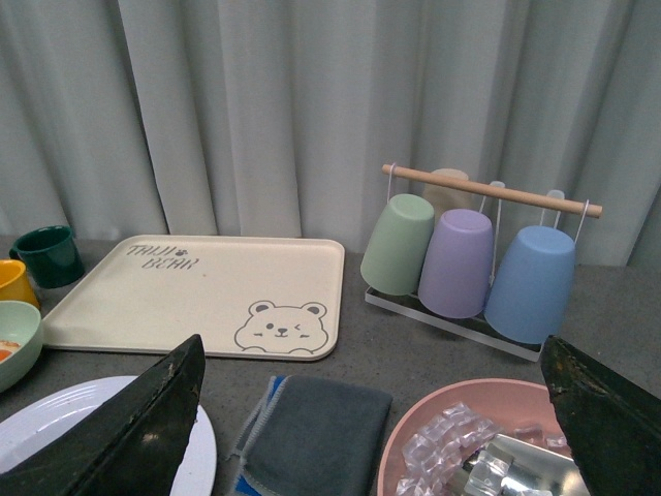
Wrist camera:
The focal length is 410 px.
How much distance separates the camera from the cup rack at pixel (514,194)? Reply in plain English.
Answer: The cup rack at pixel (514,194) has a depth from the camera of 46.7 cm.
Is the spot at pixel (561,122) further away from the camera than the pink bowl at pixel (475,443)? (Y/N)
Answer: Y
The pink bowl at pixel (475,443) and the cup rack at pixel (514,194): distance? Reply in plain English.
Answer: The distance from the pink bowl at pixel (475,443) to the cup rack at pixel (514,194) is 28.7 cm.
